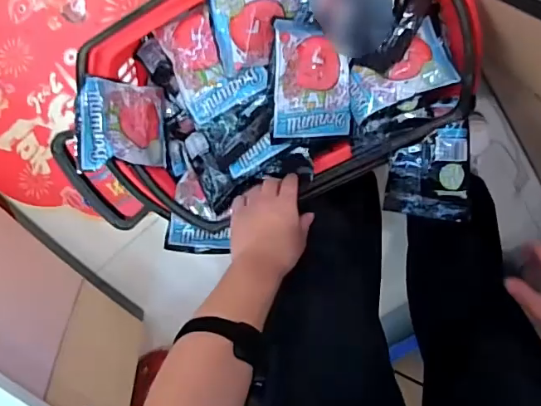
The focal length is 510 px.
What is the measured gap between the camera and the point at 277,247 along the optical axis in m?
0.517

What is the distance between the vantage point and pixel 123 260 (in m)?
1.189

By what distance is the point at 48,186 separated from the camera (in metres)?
1.032

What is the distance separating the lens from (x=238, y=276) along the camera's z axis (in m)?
0.485

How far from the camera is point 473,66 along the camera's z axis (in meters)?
0.563

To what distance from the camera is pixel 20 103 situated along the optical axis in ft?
3.061

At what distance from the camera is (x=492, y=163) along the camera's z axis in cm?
99.7

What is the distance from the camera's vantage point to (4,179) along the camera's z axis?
3.372 feet

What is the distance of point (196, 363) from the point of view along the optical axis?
1.199ft
